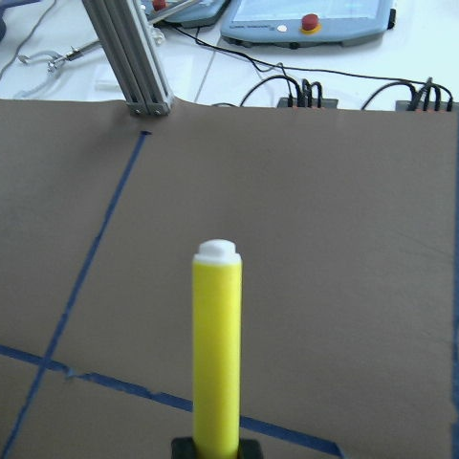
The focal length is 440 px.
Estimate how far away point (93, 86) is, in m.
0.91
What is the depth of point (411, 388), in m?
0.39
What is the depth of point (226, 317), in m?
0.13
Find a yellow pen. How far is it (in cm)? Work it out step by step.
Position in the image: (217, 263)
Edge pixels: (193, 349), (239, 349)
Apparent span = 239 - 193 = 46 px
Real span: about 1.4 cm
Depth = focal length * real span / apparent span = 440 * 1.4 / 46 = 13.4 cm
